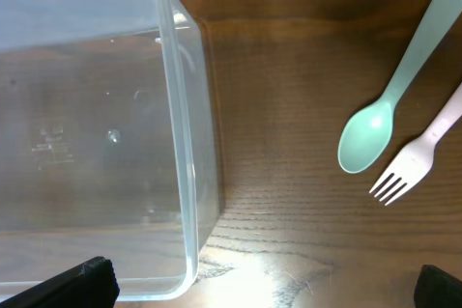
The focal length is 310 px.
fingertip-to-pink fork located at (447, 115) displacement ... 13.5 centimeters right, 1.5 centimeters up, 15.3 centimeters forward
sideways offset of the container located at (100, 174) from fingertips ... 14.0 centimeters left
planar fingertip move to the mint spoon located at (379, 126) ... 8.6 centimeters right, 0.7 centimeters up
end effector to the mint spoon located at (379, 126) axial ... 15.1 centimeters
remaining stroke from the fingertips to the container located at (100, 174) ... 17.1 centimeters
